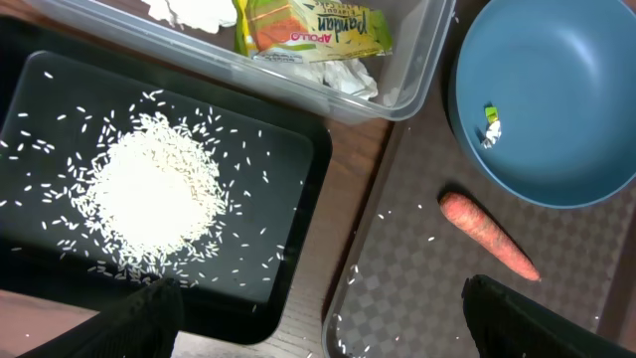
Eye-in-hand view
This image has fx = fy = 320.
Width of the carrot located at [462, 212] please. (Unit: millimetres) 23 mm or so.
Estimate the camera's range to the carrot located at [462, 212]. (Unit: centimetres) Depth: 28.9 cm.
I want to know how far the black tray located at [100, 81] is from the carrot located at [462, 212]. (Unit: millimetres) Approximately 333 mm.
